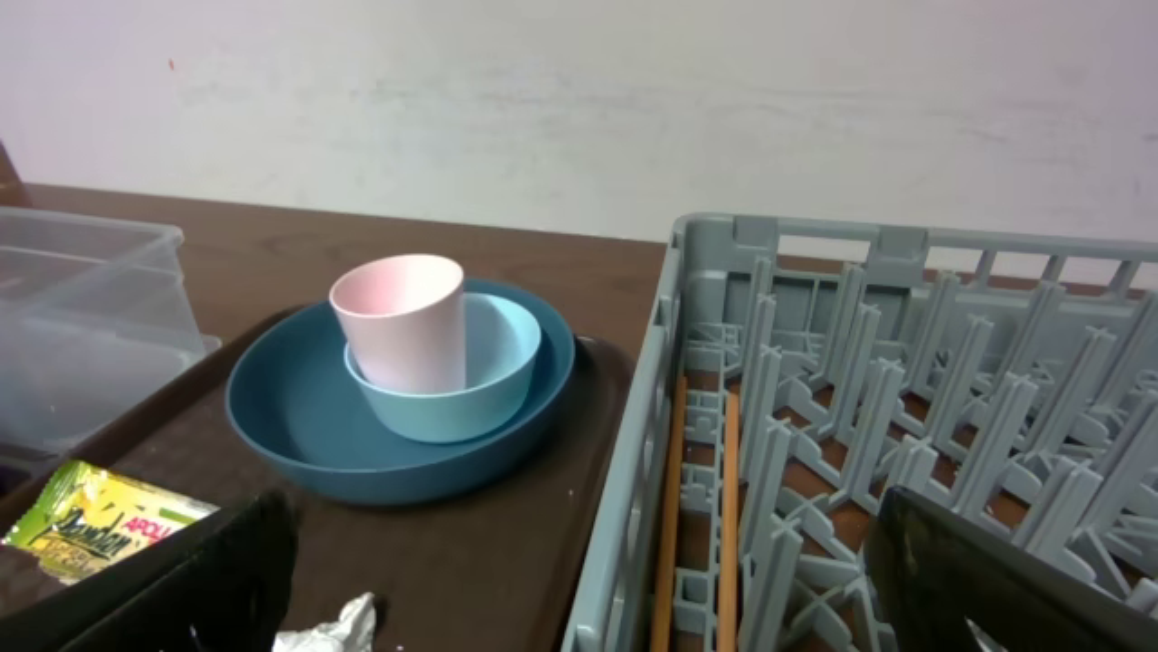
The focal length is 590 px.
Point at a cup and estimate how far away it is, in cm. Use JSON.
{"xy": [395, 297], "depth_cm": 35.6}
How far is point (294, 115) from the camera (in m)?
0.67
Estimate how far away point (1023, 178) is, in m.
0.51
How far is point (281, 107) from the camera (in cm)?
67.1
